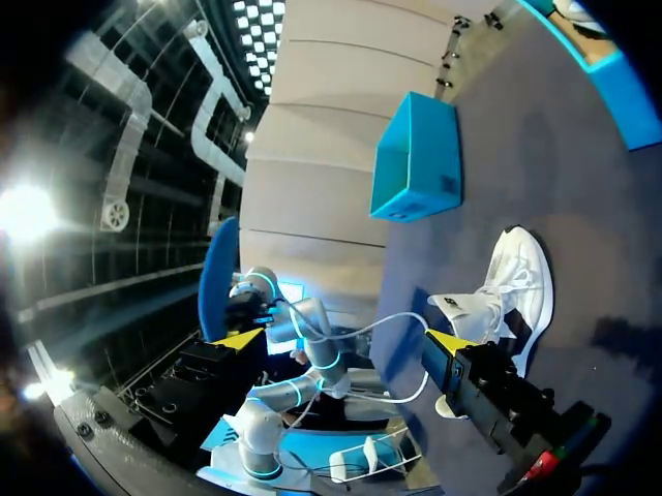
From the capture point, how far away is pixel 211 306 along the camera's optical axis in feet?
0.73

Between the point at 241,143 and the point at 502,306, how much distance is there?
6875mm

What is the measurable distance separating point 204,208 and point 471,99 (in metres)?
6.25

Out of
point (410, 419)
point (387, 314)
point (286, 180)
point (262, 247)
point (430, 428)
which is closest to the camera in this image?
point (430, 428)

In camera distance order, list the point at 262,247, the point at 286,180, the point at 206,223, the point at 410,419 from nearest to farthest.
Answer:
the point at 410,419 → the point at 286,180 → the point at 262,247 → the point at 206,223

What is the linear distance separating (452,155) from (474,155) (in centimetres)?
6.2

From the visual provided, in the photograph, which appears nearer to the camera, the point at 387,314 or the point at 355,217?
the point at 387,314

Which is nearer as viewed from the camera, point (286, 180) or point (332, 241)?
point (286, 180)

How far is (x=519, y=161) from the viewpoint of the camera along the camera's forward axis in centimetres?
25.8

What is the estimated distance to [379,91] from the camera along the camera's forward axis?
1794mm

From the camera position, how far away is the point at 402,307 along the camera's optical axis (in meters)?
0.73

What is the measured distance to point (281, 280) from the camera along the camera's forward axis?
2.10 metres

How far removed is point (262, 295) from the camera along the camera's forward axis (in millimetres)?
441

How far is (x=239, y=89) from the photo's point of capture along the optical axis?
164.56 inches

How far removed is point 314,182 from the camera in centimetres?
185.5

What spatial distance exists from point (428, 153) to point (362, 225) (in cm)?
155.8

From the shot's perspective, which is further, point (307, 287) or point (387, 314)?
point (307, 287)

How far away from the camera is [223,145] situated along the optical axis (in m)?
4.79

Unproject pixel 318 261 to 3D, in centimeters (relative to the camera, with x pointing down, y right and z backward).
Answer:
(7.2, -26.6, -206.5)

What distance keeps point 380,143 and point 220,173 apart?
19.676 ft

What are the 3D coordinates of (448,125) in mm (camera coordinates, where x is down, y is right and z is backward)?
(-332, 264, -444)

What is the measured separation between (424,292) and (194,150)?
551.8cm

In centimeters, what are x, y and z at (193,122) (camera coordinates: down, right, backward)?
(-296.6, -341.0, -331.4)
